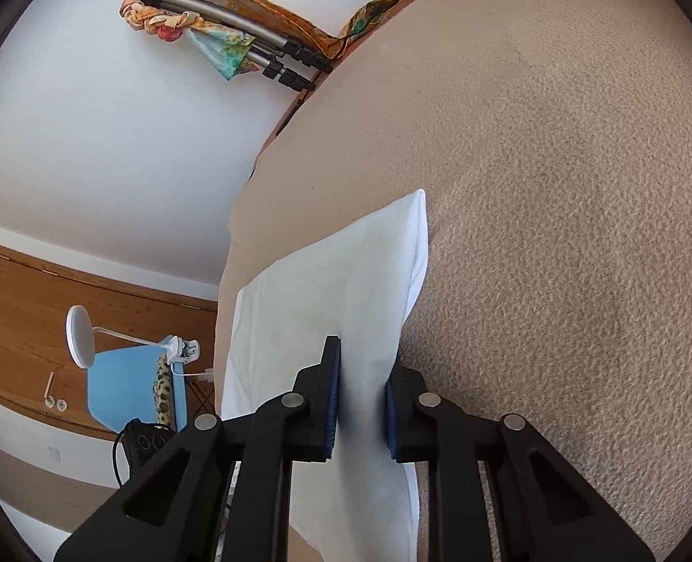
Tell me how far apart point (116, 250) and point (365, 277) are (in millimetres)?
1338

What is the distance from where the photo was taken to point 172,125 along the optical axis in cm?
42.3

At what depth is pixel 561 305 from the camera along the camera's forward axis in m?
0.07

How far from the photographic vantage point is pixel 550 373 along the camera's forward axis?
6.8cm

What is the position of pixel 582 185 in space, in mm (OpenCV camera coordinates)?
(81, -32, 67)

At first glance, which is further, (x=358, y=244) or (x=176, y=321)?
(x=176, y=321)

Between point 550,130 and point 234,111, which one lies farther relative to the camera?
point 234,111

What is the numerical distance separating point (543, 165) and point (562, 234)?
2.9 centimetres

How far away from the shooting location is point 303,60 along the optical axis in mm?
284

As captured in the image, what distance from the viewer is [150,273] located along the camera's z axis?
1.24 metres

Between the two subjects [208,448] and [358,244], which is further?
[358,244]

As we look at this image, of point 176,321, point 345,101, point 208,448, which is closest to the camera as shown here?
point 208,448

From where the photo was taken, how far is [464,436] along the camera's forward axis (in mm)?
61

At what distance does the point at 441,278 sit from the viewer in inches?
4.41

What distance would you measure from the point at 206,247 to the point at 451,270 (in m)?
1.07

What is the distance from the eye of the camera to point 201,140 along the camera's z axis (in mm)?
481

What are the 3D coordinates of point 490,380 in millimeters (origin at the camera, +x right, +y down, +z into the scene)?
(51, 36, 86)

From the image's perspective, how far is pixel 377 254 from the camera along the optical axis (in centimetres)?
12.8

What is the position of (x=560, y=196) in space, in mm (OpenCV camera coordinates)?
(75, -29, 74)

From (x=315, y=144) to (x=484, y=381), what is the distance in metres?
0.25

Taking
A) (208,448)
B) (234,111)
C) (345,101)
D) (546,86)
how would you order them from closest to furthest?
(208,448) → (546,86) → (345,101) → (234,111)

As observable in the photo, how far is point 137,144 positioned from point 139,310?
109.6cm

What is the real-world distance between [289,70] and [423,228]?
0.34 metres
